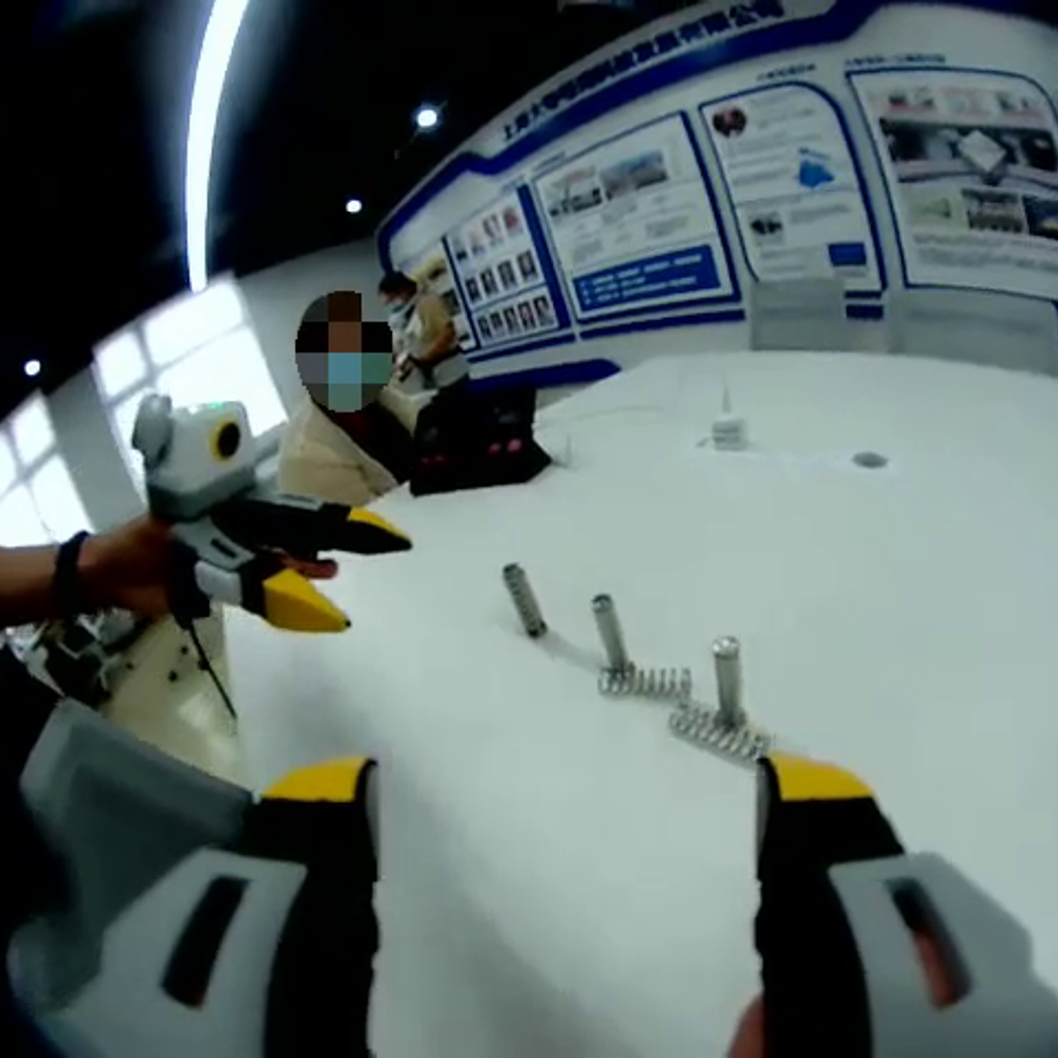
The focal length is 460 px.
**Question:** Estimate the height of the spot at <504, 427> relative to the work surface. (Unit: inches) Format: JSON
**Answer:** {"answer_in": 2.7}

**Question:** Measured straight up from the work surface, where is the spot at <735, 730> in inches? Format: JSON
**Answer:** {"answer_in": 0.0}

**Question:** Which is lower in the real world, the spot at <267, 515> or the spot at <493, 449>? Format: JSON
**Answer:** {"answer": "spot at <493, 449>"}

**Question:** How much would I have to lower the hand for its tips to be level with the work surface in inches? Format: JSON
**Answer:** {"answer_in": 3.6}

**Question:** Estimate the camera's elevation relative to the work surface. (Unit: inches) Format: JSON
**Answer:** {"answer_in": 8.1}

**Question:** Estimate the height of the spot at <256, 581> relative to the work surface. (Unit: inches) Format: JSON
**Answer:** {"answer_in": 5.5}

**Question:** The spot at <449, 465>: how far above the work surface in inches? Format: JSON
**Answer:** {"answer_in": 1.4}

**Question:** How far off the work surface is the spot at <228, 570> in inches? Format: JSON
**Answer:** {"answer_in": 5.9}

